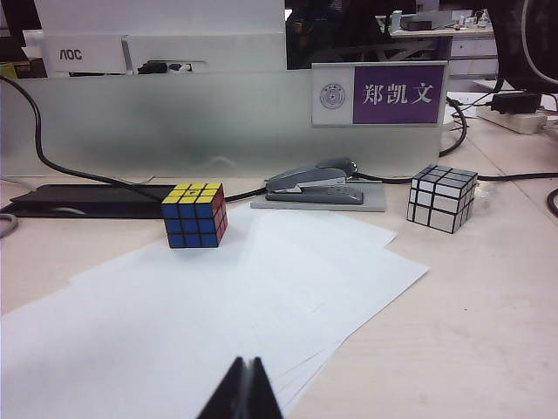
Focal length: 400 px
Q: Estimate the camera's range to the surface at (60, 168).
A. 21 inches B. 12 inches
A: A
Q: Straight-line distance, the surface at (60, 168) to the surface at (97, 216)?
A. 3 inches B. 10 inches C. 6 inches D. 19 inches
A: A
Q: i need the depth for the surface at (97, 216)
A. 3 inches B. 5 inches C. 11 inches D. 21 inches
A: D
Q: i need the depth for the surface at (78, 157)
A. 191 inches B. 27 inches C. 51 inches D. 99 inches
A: B
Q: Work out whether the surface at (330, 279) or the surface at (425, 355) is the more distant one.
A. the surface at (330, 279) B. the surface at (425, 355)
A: A
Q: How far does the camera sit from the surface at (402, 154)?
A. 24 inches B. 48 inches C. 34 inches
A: A
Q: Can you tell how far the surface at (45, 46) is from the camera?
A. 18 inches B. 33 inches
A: B
